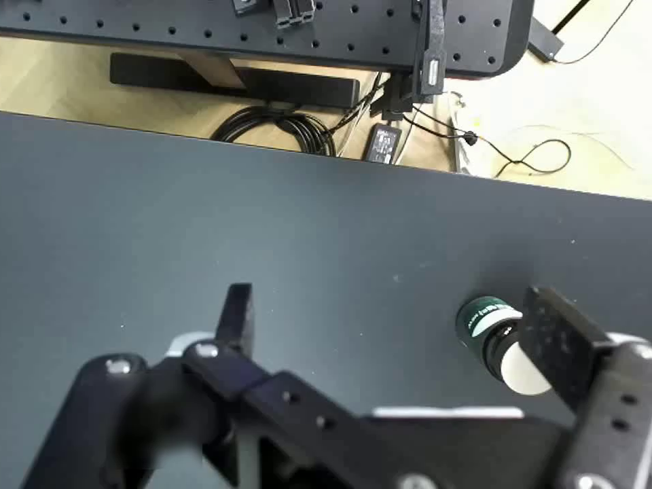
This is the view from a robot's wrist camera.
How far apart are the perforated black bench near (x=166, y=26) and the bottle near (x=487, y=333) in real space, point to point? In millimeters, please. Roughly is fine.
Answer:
426 mm.
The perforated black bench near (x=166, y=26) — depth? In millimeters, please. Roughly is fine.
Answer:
476 mm.
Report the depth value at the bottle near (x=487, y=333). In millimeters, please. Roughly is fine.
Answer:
481 mm.
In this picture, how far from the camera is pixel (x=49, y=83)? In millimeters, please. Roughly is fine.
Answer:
1263 mm.
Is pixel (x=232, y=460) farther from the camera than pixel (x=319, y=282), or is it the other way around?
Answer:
Pixel (x=319, y=282).
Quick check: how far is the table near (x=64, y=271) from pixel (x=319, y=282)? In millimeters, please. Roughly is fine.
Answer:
276 mm.
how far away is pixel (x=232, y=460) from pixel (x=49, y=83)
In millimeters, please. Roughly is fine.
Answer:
1434 mm.
